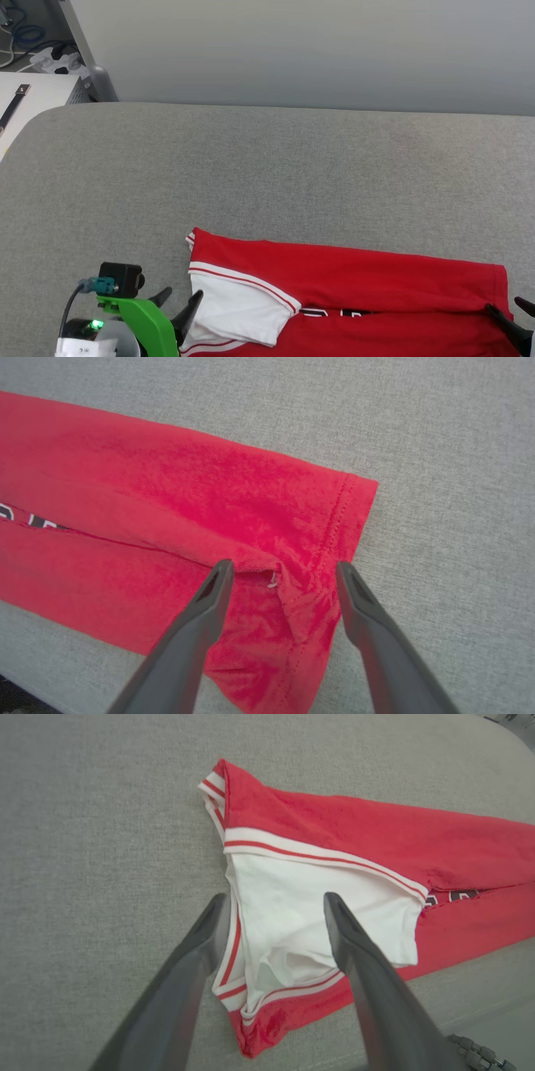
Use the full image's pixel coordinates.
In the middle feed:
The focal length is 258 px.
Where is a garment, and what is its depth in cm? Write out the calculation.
Pixel: (212, 508)
Endpoints: (99, 639), (160, 424)
Size in pixels = sqrt((160 - 99)^2 + (639 - 424)^2) = 223 px
Actual size ≈ 14.2 cm
Depth = focal length * actual size / size in pixels = 258 * 14.2 / 223 = 16.4 cm
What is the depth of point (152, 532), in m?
0.152
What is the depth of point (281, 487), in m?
0.147
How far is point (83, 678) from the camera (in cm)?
15.7
